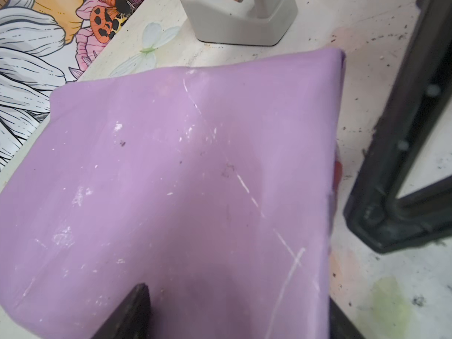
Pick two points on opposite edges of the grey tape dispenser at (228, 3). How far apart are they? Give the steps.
Actual size ≈ 12.3 cm
Edge pixels: (180, 0), (298, 8)
Size in pixels = sqrt((298 - 180)^2 + (8 - 0)^2) = 118 px
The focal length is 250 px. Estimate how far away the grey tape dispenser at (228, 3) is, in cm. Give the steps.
Depth = focal length * actual size / size in pixels = 250 * 12.3 / 118 = 26.1 cm
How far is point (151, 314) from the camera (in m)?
0.09
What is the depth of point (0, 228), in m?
0.15
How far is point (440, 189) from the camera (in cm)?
7.8
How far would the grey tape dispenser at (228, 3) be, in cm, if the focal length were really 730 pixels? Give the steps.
Depth = focal length * actual size / size in pixels = 730 * 12.3 / 118 = 76.1 cm
